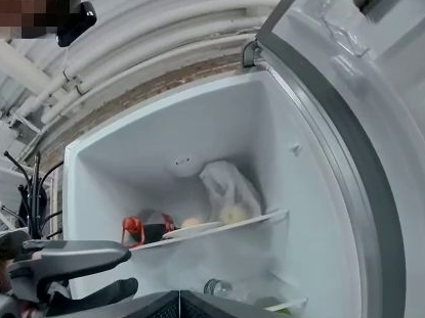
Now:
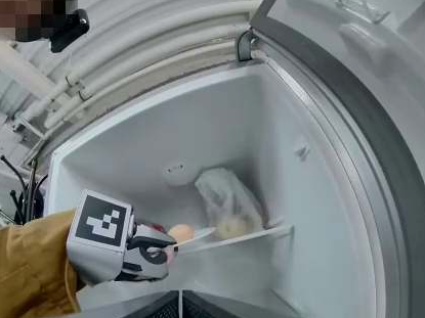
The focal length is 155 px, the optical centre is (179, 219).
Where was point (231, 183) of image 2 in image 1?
[233, 175]
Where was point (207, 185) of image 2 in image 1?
[210, 177]
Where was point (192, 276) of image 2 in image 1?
[196, 261]
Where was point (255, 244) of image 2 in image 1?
[254, 229]
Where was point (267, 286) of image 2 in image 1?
[265, 267]
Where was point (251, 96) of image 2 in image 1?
[252, 99]
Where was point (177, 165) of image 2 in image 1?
[184, 158]
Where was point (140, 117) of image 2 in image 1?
[154, 116]
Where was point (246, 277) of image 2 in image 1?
[246, 261]
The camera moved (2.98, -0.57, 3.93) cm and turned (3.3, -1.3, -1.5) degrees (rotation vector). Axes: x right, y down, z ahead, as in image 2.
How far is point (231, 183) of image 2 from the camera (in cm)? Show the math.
Match in image 1: (233, 175)
Lens distortion: small
Without the rotation = (233, 175) rotated by (-3.3, 1.3, 1.5) degrees = (237, 186)
Disparity in x = 237 - 231 = 6 px, too small to triangulate
Estimated depth ≈ 37.6 cm
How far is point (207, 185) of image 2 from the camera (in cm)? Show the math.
Match in image 1: (210, 177)
Lens distortion: small
Without the rotation = (210, 177) rotated by (-3.3, 1.3, 1.5) degrees = (214, 187)
Disparity in x = 214 - 207 = 7 px, too small to triangulate
Estimated depth ≈ 39.8 cm
